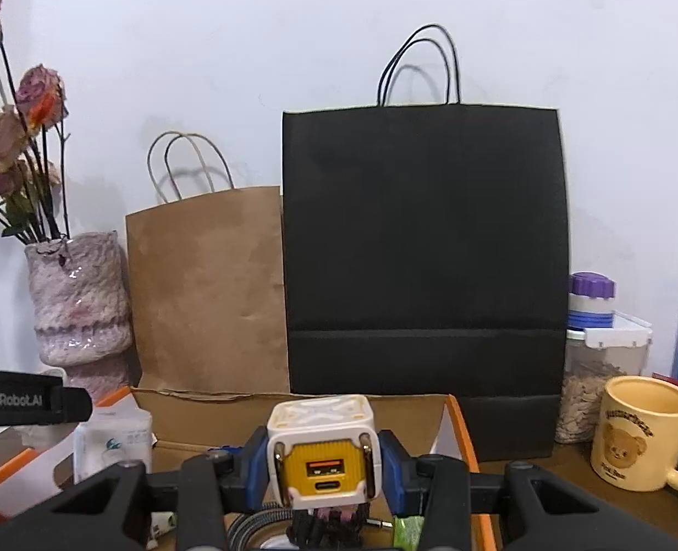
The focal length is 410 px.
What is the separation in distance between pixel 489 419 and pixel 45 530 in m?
0.36

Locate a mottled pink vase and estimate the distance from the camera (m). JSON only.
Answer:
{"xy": [77, 306], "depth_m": 0.388}

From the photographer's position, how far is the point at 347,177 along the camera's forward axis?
0.35m

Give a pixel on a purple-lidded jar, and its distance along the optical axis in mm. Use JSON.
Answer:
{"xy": [590, 295], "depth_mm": 331}

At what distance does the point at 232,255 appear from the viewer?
16.21 inches

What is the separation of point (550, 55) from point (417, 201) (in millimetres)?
301

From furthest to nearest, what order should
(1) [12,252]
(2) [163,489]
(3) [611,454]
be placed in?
(1) [12,252] → (3) [611,454] → (2) [163,489]

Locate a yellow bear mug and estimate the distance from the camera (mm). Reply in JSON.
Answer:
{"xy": [646, 433], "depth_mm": 246}

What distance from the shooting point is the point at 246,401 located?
0.36 metres

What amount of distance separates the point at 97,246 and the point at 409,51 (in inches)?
16.66

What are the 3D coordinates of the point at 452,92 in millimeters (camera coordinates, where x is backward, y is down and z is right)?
(-428, -216, 130)

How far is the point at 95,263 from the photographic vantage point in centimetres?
40.7

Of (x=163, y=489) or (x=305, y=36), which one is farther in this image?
(x=305, y=36)

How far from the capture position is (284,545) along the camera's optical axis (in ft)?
0.71

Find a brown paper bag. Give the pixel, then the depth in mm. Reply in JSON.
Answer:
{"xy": [209, 295], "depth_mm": 414}

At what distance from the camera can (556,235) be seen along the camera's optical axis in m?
0.32

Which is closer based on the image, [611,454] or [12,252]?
[611,454]

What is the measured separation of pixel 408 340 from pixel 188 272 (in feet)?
0.80

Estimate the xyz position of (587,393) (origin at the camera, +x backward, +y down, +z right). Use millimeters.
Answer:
(-337, 106, 247)

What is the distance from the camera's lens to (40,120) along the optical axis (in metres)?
0.25

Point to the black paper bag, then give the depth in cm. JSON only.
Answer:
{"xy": [425, 268], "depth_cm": 34.2}

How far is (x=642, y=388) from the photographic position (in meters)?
0.31
